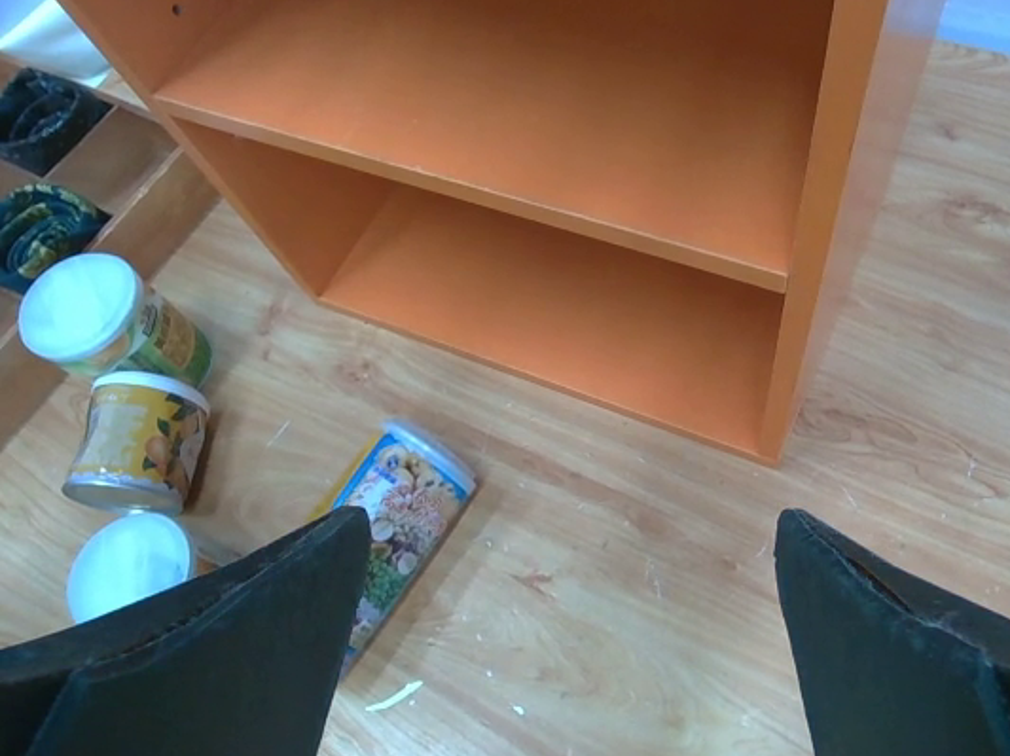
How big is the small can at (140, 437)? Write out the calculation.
Real size ≈ 8.4 cm
Edges: (120, 508), (158, 375)
Apparent size = √((158 − 120)² + (508 − 375)²) = 138 px
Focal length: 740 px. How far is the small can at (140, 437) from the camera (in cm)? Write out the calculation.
Depth = focal length × real size / apparent size = 740 × 8.4 / 138 = 45.0 cm
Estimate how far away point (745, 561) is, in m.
0.42
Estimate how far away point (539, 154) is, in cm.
31.0
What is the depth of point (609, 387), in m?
0.46
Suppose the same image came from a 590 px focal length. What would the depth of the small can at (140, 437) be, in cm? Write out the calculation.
Depth = focal length × real size / apparent size = 590 × 8.4 / 138 = 35.9 cm
